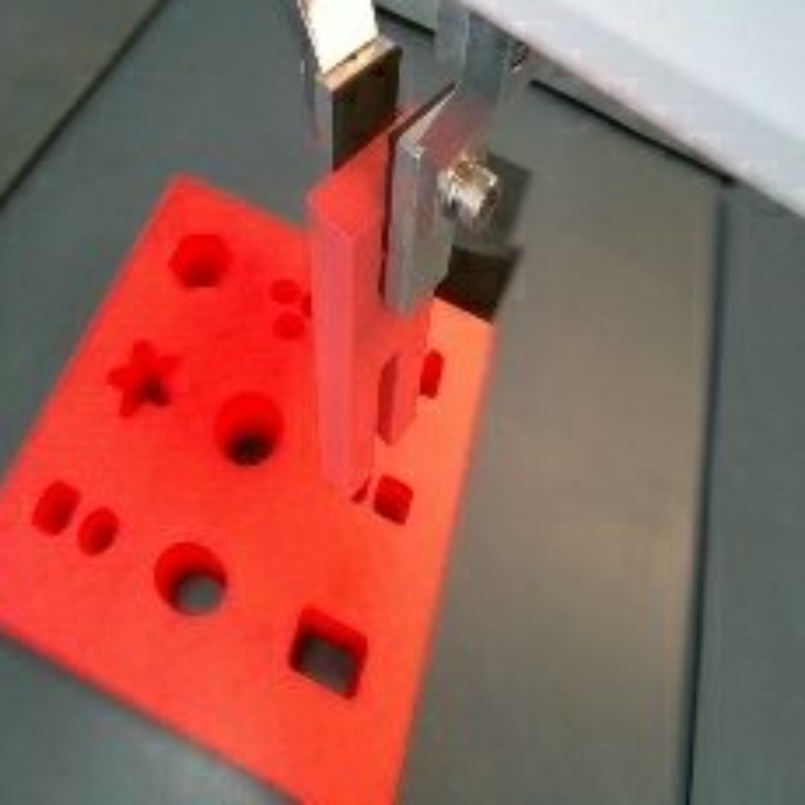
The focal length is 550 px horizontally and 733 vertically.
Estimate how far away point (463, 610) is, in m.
0.332
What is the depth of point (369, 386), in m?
0.163
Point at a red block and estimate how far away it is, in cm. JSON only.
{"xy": [169, 530], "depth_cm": 28.5}
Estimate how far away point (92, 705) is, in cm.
29.5
